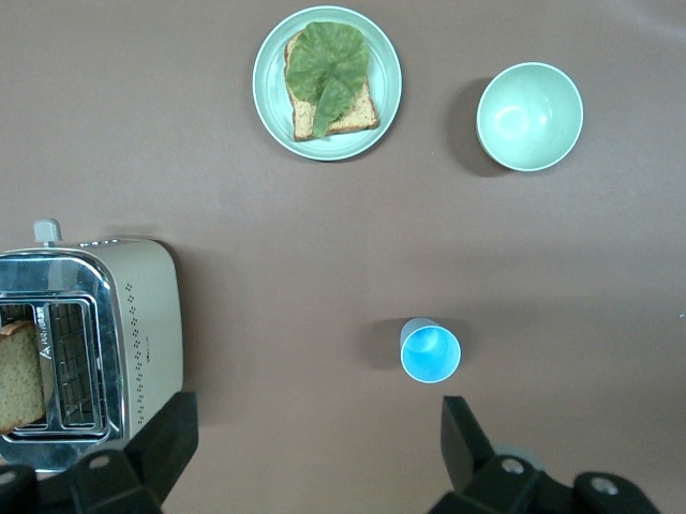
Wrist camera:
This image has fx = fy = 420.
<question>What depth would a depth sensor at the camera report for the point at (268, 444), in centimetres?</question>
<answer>The distance between the lens and the point at (268, 444) is 64cm.</answer>
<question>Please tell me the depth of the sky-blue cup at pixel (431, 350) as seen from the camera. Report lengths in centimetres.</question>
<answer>The camera is separated from the sky-blue cup at pixel (431, 350) by 59cm.</answer>
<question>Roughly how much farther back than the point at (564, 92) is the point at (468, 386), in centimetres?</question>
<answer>The point at (468, 386) is more remote from the camera than the point at (564, 92) by 9cm.</answer>
